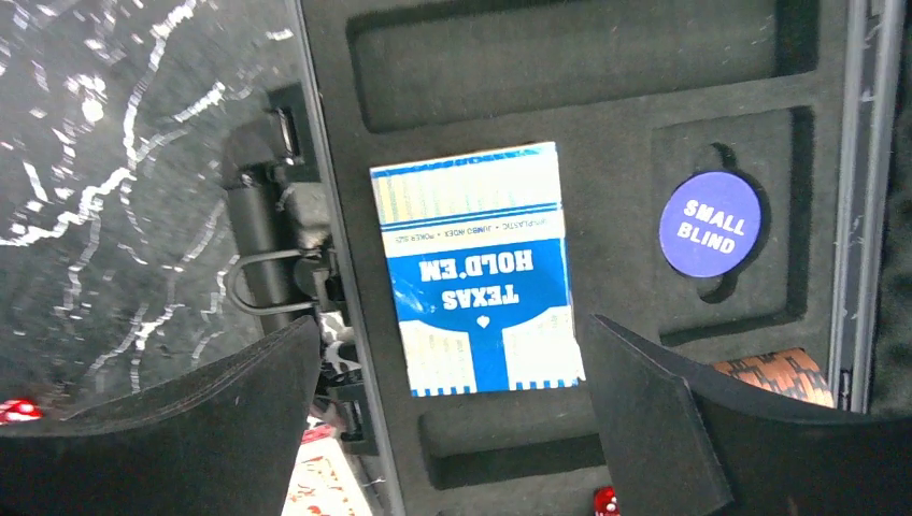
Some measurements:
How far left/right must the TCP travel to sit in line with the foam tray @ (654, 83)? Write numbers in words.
right by three inches
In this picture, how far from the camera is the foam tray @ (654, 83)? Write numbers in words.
eight inches
